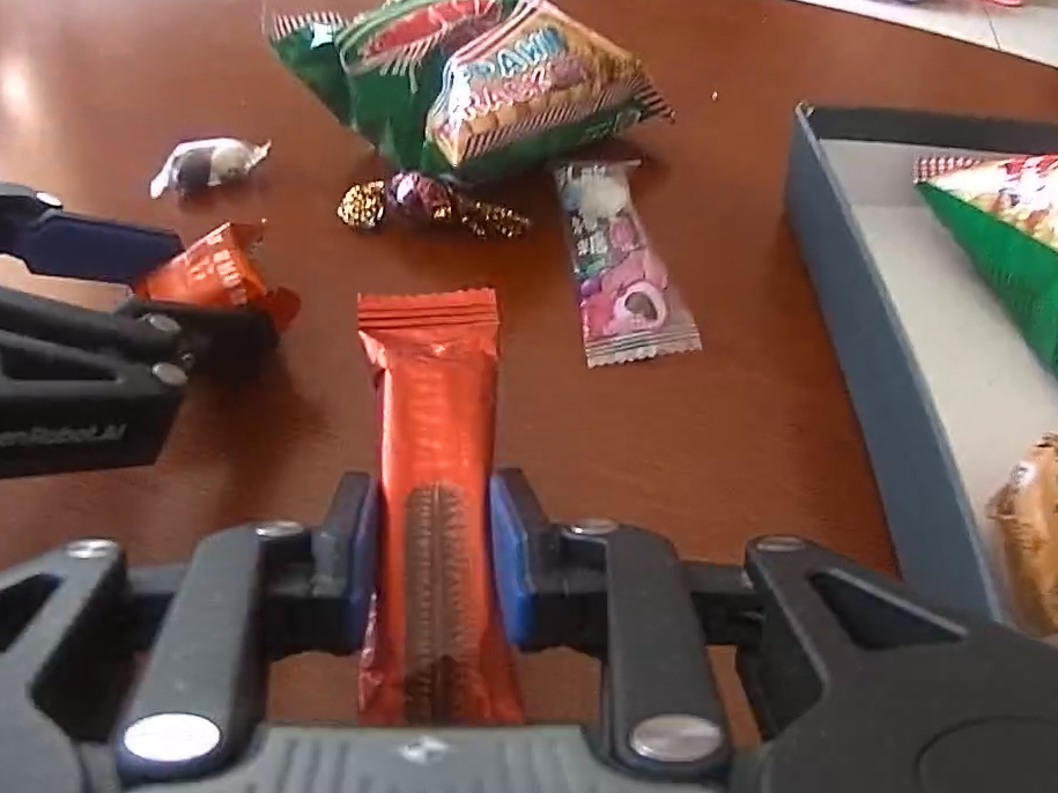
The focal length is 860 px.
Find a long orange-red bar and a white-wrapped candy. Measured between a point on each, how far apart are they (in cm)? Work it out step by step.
Long orange-red bar: at (431, 405), depth ~ 14.5 cm
White-wrapped candy: at (212, 164), depth ~ 32.4 cm
Difference across the image ~ 10.7 cm
Depth difference = 32.4 - 14.5 = 17.9 cm
Distance = sqrt(difference across the image**2 + depth difference**2) = sqrt(10.7**2 + 17.9**2) = 20.9 cm
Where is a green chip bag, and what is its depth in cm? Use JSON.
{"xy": [483, 69], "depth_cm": 28.2}
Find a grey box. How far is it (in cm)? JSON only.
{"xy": [853, 289], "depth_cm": 22.0}
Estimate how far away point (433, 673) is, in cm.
10.8
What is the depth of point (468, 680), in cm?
10.8
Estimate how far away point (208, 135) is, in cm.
35.8
